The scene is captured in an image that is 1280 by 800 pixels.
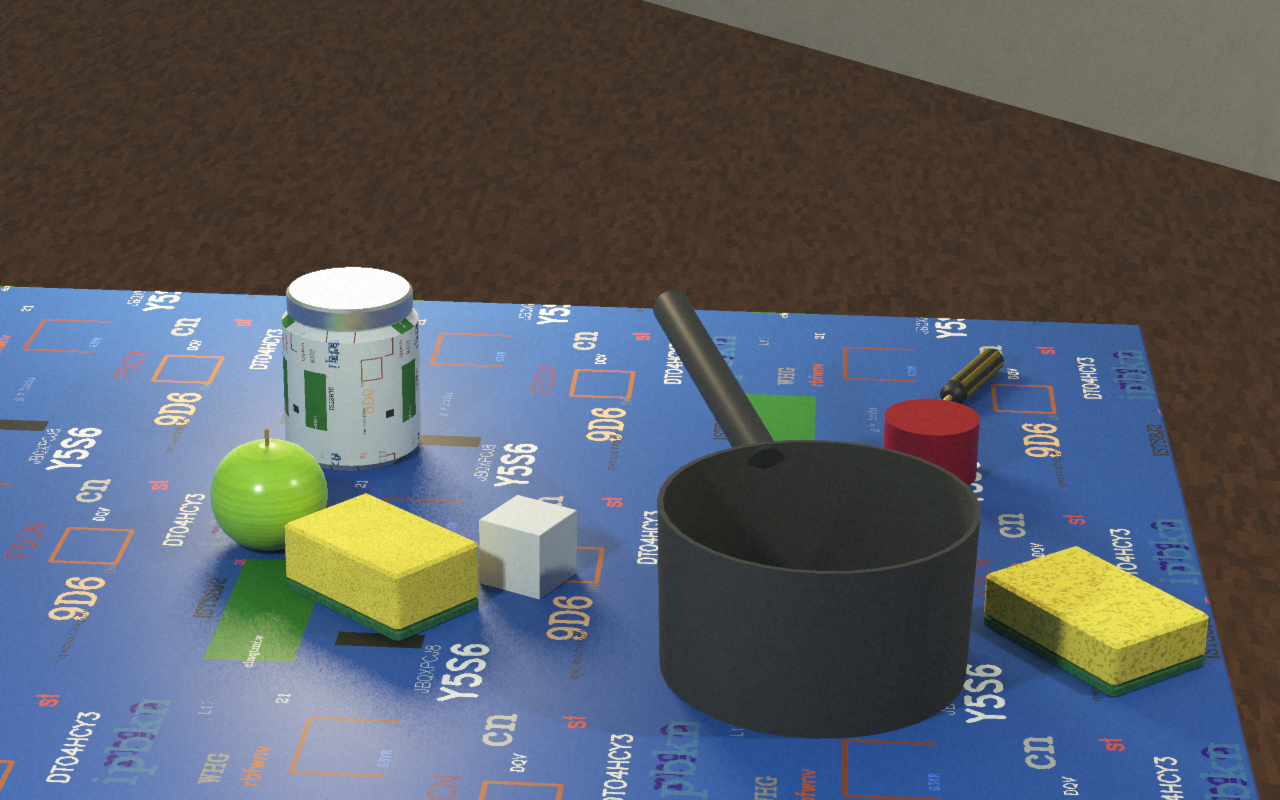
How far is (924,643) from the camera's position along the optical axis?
1541mm

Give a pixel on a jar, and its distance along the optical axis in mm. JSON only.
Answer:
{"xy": [351, 368], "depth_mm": 1817}

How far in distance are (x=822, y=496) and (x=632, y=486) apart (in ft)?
0.638

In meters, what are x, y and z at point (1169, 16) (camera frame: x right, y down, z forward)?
(0.869, -0.629, 4.943)

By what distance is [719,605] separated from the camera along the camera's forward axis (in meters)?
1.533

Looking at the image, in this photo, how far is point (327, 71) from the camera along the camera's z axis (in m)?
5.380

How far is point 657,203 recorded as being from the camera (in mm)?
4726

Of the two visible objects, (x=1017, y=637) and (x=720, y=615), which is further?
(x=1017, y=637)

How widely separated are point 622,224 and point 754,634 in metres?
3.129

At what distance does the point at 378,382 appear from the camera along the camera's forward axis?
1.826m

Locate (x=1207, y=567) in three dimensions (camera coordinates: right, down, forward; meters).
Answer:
(0.664, 0.196, 3.526)

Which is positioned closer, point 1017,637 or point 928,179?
point 1017,637

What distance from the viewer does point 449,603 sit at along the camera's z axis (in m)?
1.657

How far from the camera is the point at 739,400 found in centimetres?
169.2

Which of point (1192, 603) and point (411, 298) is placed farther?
point (411, 298)

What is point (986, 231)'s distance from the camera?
4622 millimetres

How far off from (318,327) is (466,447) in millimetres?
133

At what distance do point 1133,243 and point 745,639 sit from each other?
314.7 centimetres
